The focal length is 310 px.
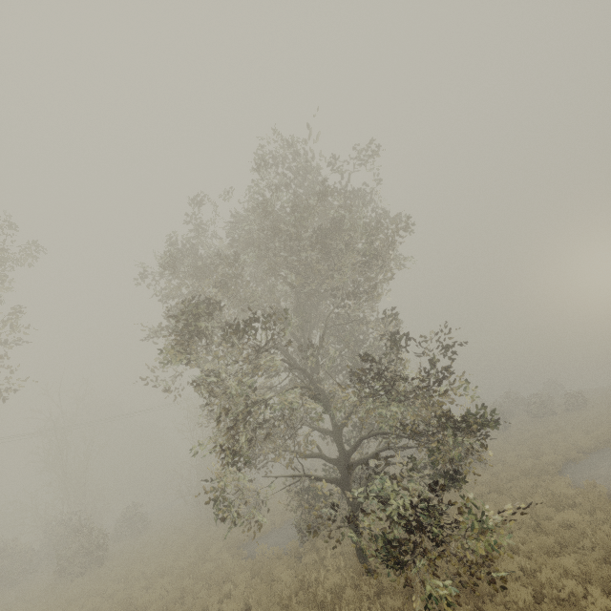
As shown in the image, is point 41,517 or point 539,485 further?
point 41,517

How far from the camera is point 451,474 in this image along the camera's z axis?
857 cm

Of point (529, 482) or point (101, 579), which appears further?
point (101, 579)

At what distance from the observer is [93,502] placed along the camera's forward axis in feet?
95.6

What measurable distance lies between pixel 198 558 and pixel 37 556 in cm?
1905

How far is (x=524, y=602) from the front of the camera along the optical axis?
739 centimetres

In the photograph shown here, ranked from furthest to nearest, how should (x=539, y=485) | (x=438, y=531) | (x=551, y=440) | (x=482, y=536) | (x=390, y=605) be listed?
1. (x=551, y=440)
2. (x=539, y=485)
3. (x=390, y=605)
4. (x=438, y=531)
5. (x=482, y=536)

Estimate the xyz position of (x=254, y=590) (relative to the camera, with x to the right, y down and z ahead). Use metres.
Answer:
(-1.76, 9.79, 10.50)

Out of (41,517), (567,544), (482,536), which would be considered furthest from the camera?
(41,517)

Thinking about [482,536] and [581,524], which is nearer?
[482,536]

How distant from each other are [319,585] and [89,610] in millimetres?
11002

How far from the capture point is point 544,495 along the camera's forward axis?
40.5 ft

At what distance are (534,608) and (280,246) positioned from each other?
11268 millimetres

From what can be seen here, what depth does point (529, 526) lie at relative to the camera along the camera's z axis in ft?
34.3

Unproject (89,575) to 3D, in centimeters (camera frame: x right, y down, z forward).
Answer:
(-1337, 1668, 1889)

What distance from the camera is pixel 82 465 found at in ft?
100

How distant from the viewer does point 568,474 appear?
13797mm

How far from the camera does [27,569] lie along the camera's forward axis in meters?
22.4

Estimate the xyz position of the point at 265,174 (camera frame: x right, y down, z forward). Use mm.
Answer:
(-1365, -4522, 10523)
